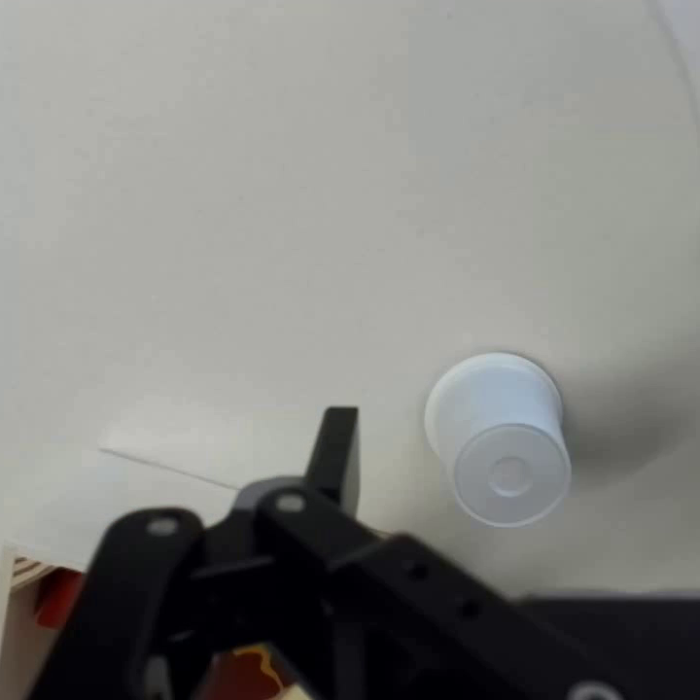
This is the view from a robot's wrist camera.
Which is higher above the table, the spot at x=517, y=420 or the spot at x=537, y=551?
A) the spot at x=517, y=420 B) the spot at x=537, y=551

A)

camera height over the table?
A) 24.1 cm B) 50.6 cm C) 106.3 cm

A)

